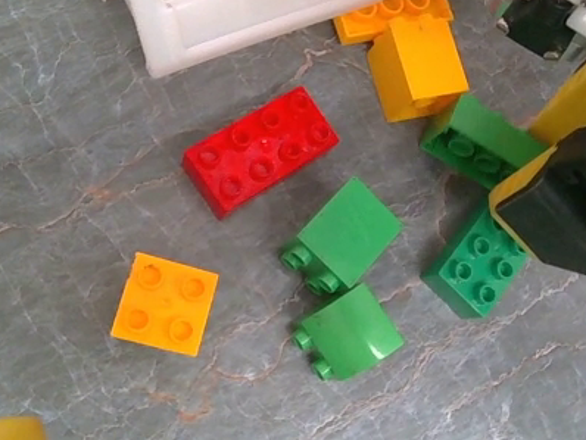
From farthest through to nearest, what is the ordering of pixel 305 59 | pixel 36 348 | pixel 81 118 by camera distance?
pixel 305 59
pixel 81 118
pixel 36 348

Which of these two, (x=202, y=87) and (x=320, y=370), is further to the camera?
(x=202, y=87)

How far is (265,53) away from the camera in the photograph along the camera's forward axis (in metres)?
0.286

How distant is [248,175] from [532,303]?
6.45 inches

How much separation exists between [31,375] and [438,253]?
0.626 ft

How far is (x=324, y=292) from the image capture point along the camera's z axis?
0.267m

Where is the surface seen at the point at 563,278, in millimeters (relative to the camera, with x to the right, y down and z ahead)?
(146, 32, 304)

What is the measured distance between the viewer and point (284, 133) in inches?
10.20

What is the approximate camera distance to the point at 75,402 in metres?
0.234

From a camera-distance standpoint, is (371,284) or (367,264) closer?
(367,264)

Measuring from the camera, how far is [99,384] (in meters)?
0.237

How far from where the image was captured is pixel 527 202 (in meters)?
0.220

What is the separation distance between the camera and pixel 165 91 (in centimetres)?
27.0

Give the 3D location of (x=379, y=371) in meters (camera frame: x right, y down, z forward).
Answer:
(0.041, 0.071, 0.269)

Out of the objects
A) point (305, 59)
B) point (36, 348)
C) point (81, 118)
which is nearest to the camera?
point (36, 348)

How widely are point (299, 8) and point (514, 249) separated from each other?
0.488ft

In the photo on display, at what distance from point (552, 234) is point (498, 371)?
9.2 centimetres

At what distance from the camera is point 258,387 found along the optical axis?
0.253 m

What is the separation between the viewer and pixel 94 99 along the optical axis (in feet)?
0.854

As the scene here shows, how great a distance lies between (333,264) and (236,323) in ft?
0.172

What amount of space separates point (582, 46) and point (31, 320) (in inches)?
8.91

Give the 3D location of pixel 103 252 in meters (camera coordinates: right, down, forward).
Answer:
(-0.080, 0.014, 0.248)
